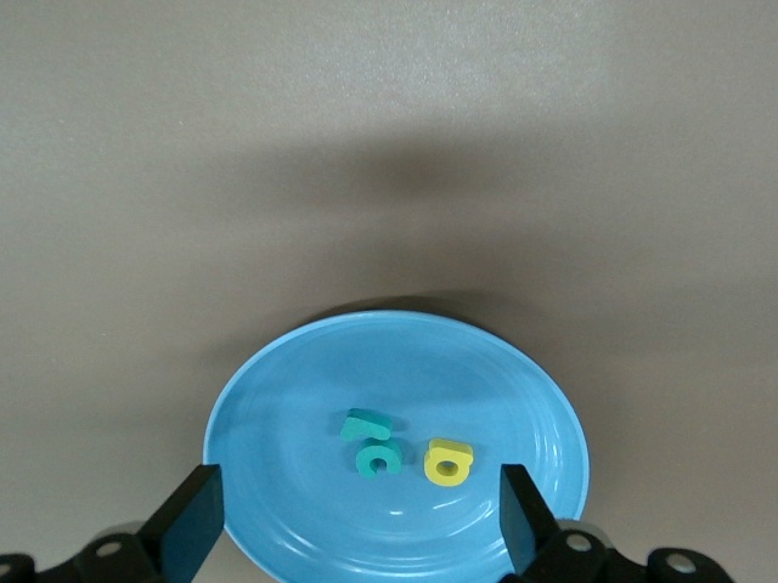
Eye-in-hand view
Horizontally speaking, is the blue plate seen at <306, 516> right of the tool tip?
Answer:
No
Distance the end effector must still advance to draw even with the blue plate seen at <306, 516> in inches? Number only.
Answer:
4.1
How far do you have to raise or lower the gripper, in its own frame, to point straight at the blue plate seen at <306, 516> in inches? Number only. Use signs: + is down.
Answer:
+3.0
